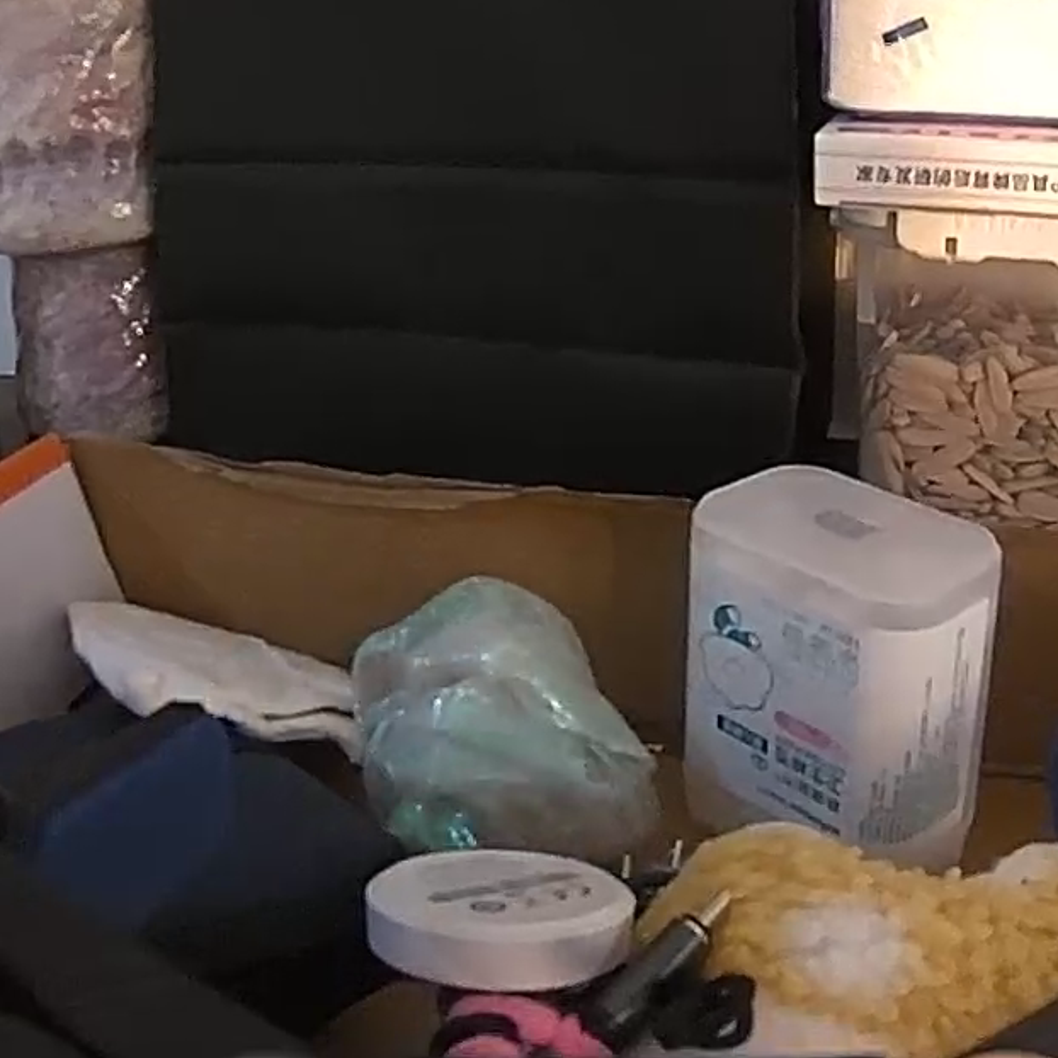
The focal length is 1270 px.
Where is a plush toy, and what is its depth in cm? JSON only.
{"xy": [861, 960], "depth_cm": 17.4}
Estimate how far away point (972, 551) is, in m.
0.251
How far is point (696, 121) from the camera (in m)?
0.407
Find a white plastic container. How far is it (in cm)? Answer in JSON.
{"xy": [842, 614], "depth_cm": 24.2}
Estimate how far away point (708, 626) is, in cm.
27.2
